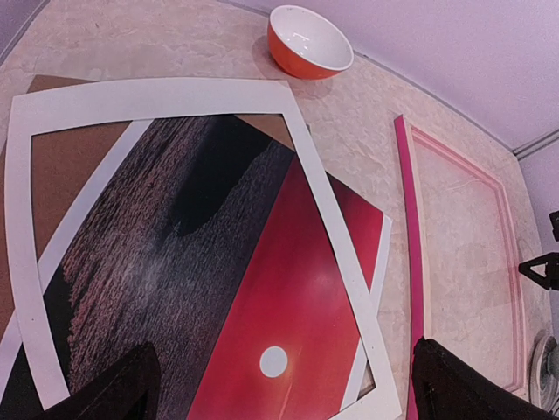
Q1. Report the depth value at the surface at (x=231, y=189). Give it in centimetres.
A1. 26.9 centimetres from the camera.

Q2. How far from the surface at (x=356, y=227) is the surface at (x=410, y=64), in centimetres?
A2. Somewhere around 39.5 centimetres.

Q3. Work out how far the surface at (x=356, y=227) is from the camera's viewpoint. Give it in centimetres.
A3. Its depth is about 32.1 centimetres.

